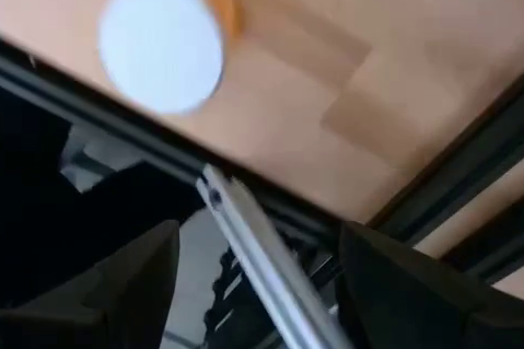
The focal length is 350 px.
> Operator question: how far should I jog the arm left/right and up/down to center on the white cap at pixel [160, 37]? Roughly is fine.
left 34mm, up 57mm
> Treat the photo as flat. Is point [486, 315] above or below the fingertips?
below
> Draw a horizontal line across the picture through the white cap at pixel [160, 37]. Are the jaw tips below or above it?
below
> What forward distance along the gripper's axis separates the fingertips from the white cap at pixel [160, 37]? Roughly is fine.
30mm
